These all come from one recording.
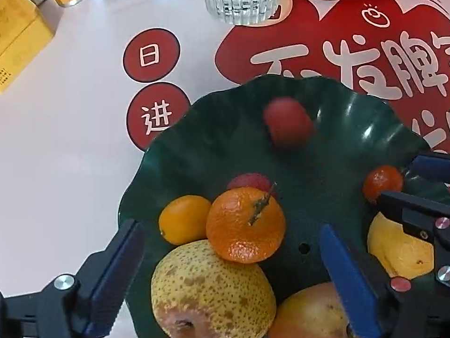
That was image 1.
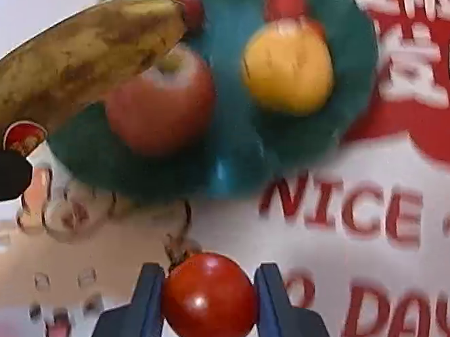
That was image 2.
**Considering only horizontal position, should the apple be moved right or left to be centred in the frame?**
right

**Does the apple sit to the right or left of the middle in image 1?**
right

